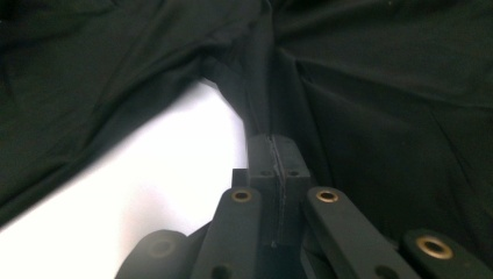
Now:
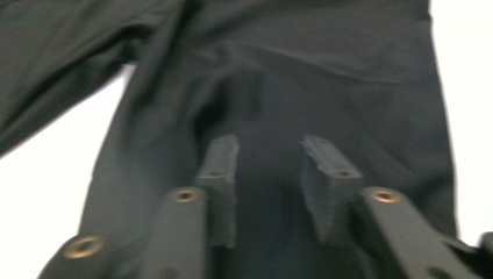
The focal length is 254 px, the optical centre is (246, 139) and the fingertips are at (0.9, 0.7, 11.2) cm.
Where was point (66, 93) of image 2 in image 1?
[142, 109]
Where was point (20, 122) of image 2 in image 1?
[101, 136]
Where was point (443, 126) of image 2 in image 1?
out of view
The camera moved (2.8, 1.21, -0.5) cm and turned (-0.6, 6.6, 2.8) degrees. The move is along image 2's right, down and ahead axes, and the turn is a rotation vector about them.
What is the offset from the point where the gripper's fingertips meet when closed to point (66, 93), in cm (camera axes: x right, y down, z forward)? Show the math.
In image 1: (142, 109)
Lens distortion: small
Without the rotation = (142, 109) rotated by (0.6, -6.6, -2.8) degrees = (104, 111)
Parallax in x = 104 - 66 = 38 px
Pixels from centre = 104 - 246 = -142 px
Depth = (focal length × move right - pixels from centre × move ahead) / parallax = (254 × 2.8 - (-142) × (-0.5)) / 38 = (711.2 - 71) / 38 = 640.2 / 38 = 16.8 cm
Right of the camera = (x - centre x) × depth / focal length = (66 - 246) × 16.8 / 254 = -11.9 cm
Down from the camera = (y - centre y) × depth / focal length = (93 - 139) × 16.8 / 254 = -3.0 cm
From the fingertips = (right, down, depth) - fingertips = (-11.9, -3.0, 16.8) - (0.9, 0.7, 11.2) = (-12.8, -3.7, 5.6) cm
Between the fingers? no
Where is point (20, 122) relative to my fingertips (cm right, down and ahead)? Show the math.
In image 1: (101, 136)
Lens distortion: small
Without the rotation = (101, 136) rotated by (0.6, -6.6, -2.8) degrees = (59, 141)
Parallax in x = 59 - 20 = 39 px
Pixels from centre = 59 - 246 = -187 px
Depth = (focal length × move right - pixels from centre × move ahead) / parallax = (254 × 2.8 - (-187) × (-0.5)) / 39 = (711.2 - 93.5) / 39 = 617.7 / 39 = 15.8 cm
Right of the camera ≈ -14.2 cm
Down from the camera ≈ -1.0 cm
From the fingertips = (right, down, depth) - fingertips = (-14.2, -1.0, 15.8) - (0.9, 0.7, 11.2) = (-15.1, -1.7, 4.6) cm
Between the fingers? no
